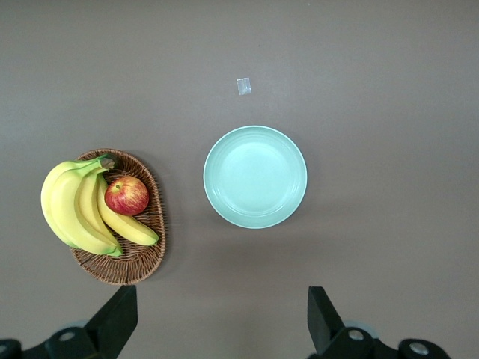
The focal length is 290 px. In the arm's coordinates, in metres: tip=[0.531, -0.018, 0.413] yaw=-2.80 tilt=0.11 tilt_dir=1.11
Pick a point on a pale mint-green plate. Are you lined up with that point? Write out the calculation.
Pale mint-green plate: at (255, 173)
Spot straight below the gripper: (252, 180)
Offset right in the image ≈ 0.005 m
Offset up in the image ≈ 0.012 m
Image right, in the arm's axes = (cos(yaw), sin(yaw)) = (cos(-2.80), sin(-2.80)) = (-0.942, -0.335)
Image up, in the arm's axes = (-sin(yaw), cos(yaw)) = (0.335, -0.942)
Move = offset right · image right + offset up · image up = 0.005 · (-0.942, -0.335) + 0.012 · (0.335, -0.942) = (-0.001, -0.013) m
New position = tip + move = (0.531, -0.018) + (-0.001, -0.013) = (0.530, -0.031) m
Length of the move = √((-0.001)² + (-0.013)²) = 0.013 m
Lined up (within 0.02 m)? 0.013 < 0.02, so yes
